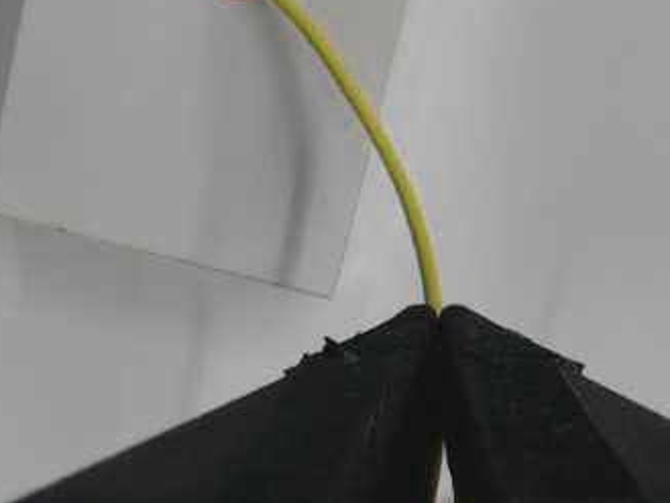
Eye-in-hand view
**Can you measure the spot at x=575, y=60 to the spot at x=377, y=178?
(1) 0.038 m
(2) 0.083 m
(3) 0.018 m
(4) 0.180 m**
(1) 0.038 m

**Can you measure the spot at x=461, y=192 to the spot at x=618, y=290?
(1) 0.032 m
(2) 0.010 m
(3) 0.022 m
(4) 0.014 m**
(1) 0.032 m

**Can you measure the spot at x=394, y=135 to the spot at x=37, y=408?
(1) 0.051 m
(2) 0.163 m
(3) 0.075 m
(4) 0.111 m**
(3) 0.075 m

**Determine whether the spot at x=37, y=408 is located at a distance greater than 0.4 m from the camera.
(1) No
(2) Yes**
(1) No

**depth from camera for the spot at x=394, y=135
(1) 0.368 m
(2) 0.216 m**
(2) 0.216 m

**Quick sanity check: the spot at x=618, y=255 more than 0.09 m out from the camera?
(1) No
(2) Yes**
(2) Yes

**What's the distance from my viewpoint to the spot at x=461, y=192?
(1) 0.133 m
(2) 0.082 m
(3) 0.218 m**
(3) 0.218 m

